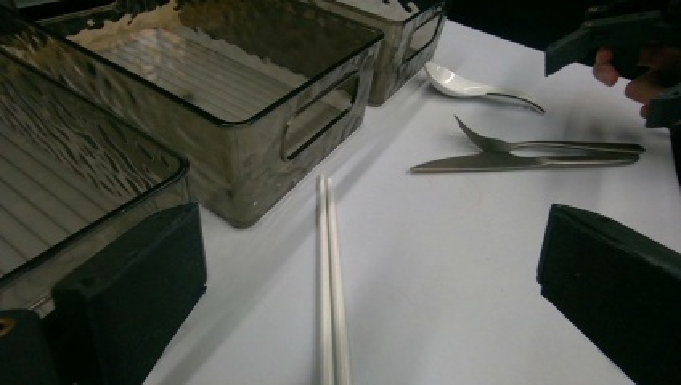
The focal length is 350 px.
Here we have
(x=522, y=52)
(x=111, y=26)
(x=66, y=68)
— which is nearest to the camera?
(x=66, y=68)

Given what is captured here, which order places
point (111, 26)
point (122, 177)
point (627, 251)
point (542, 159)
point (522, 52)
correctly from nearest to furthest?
1. point (627, 251)
2. point (122, 177)
3. point (542, 159)
4. point (111, 26)
5. point (522, 52)

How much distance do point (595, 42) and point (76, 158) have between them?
37.7 cm

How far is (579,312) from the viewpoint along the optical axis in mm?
74

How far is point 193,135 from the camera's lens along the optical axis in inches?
6.62

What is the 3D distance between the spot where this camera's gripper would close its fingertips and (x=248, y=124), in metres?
0.08

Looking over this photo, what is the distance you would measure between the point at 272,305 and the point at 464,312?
0.342 ft

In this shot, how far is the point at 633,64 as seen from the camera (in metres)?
0.29

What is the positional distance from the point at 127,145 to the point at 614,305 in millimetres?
175

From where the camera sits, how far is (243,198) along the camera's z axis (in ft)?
0.61

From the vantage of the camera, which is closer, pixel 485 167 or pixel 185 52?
pixel 485 167

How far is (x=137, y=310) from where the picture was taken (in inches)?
2.46

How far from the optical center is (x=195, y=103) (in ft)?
0.95

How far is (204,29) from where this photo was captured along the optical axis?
35.4 cm

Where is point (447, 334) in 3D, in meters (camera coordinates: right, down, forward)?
(0.056, 0.074, 0.180)

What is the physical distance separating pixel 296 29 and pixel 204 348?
0.837 feet

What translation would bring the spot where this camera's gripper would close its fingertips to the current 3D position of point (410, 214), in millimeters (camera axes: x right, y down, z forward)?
(37, 8, 121)

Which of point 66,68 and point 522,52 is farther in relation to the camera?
point 522,52

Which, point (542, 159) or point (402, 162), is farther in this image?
point (542, 159)

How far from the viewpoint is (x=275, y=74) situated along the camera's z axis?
329mm

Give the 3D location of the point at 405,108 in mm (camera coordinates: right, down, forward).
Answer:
(62, -78, 324)

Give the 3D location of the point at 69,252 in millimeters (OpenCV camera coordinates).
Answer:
(-82, 19, 105)

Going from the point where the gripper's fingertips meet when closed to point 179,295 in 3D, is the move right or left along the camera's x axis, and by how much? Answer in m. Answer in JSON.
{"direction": "left", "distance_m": 0.046}

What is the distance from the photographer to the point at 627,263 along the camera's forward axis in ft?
0.21

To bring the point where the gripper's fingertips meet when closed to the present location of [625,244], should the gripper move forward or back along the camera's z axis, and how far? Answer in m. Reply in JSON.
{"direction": "back", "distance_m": 0.047}

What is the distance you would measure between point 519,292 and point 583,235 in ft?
0.49

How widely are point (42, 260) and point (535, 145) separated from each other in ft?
1.09
